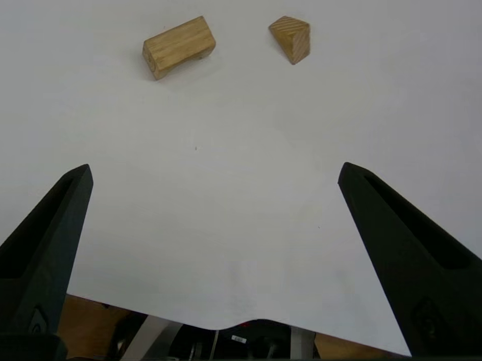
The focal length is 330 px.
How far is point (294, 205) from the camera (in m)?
0.344
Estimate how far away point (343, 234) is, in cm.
35.7
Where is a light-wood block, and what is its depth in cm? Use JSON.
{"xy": [185, 44], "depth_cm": 28.9}
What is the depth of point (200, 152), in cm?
32.3
